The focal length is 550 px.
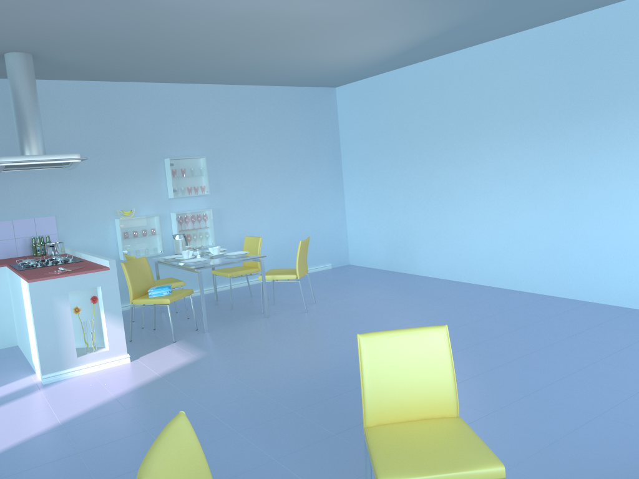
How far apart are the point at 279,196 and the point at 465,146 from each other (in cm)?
254

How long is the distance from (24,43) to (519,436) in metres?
4.36

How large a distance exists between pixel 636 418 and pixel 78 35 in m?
4.40

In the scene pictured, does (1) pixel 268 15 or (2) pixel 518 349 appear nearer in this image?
(2) pixel 518 349

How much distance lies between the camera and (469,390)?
3.19 m

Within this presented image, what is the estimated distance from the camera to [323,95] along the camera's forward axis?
7.59 metres

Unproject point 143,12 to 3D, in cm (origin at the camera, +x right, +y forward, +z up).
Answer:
(-120, 376, 155)

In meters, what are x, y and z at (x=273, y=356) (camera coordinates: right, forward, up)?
(-0.34, 4.11, -0.87)

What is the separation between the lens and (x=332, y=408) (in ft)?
10.2

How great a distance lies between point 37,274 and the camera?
13.4 ft

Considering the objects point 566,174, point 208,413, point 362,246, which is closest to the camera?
point 208,413

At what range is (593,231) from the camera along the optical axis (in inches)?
187

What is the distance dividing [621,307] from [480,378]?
2019mm

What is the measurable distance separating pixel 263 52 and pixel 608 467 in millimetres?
4343

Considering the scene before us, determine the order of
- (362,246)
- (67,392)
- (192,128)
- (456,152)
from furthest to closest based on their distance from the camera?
(362,246)
(192,128)
(456,152)
(67,392)

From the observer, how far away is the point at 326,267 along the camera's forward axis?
25.4ft

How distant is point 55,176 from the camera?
5.70 metres

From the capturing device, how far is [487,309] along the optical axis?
492cm

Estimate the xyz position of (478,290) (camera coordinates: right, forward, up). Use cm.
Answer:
(163, 568, -52)

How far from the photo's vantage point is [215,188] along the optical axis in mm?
6733

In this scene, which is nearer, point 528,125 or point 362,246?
point 528,125

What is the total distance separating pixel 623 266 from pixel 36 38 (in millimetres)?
4975

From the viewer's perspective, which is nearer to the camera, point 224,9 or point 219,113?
point 224,9
